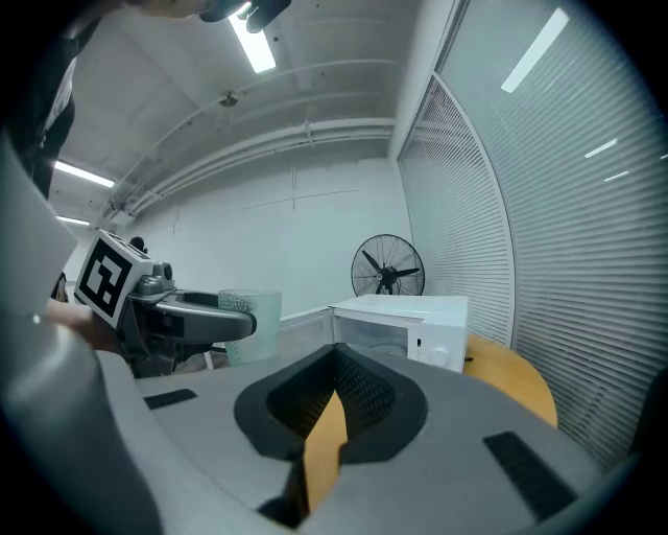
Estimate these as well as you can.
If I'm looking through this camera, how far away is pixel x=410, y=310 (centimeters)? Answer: Maybe 41.2 centimeters.
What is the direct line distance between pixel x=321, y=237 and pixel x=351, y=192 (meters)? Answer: They're about 0.676 meters apart.
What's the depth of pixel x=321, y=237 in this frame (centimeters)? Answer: That's 186.2 centimeters.
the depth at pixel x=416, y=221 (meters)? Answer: Depth: 1.412 meters.
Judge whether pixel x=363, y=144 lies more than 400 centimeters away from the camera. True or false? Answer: false
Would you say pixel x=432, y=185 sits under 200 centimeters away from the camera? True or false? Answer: true
